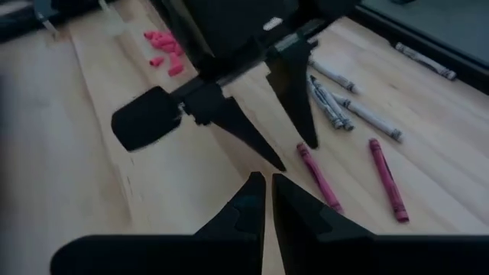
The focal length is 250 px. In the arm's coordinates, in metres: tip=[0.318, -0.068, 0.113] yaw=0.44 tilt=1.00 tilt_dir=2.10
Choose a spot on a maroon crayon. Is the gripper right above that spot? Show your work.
Maroon crayon: at (380, 163)
Going straight down, the gripper lands at: (279, 248)
Gap right in the image ≈ 0.099 m
Gap up in the image ≈ 0.070 m
Image right, in the arm's axes = (cos(yaw), sin(yaw)) = (cos(0.44), sin(0.44)) = (0.905, 0.426)
Image up, in the arm's axes = (-sin(yaw), cos(yaw)) = (-0.426, 0.905)
Move = gap right * image right + gap up * image up = 0.099 * (0.905, 0.426) + 0.070 * (-0.426, 0.905) = (0.060, 0.106) m
Goal = tip + move = (0.318, -0.068) + (0.060, 0.106) = (0.378, 0.038) m
Distance to move = sqrt(0.060^2 + 0.106^2) = 0.122 m
Lined up (within 0.02 m)? 0.122 >= 0.02, so no
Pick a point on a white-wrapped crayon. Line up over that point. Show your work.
White-wrapped crayon: at (359, 110)
Going straight down, the gripper lands at: (279, 248)
Gap right in the image ≈ 0.096 m
Gap up in the image ≈ 0.135 m
Image right, in the arm's axes = (cos(yaw), sin(yaw)) = (cos(0.44), sin(0.44)) = (0.905, 0.426)
Image up, in the arm's axes = (-sin(yaw), cos(yaw)) = (-0.426, 0.905)
Move = gap right * image right + gap up * image up = 0.096 * (0.905, 0.426) + 0.135 * (-0.426, 0.905) = (0.029, 0.163) m
Goal = tip + move = (0.318, -0.068) + (0.029, 0.163) = (0.347, 0.095) m
Distance to move = sqrt(0.029^2 + 0.163^2) = 0.166 m
Lined up before moving (within 0.02 m)? 0.166 >= 0.02, so no
